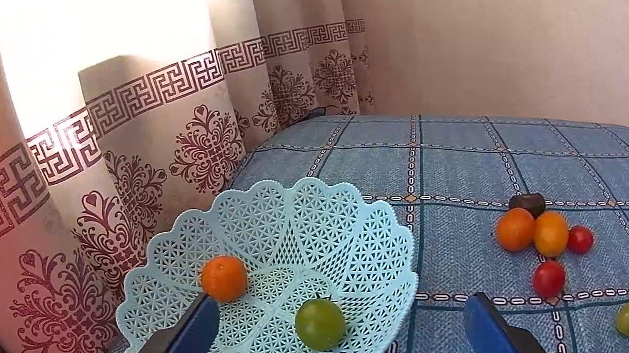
<question>Please work out how wide the green tomato at (320, 323) is. Report lengths in cm.</question>
<answer>About 3.1 centimeters.</answer>
<question>Which is the more distant of the small red tomato at (549, 275) and the mint lattice basket?</question>
<answer>The mint lattice basket.</answer>
<question>What's the depth of the green tomato at (320, 323) in this frame? Report lengths in cm.</question>
<answer>About 18.7 centimeters.</answer>
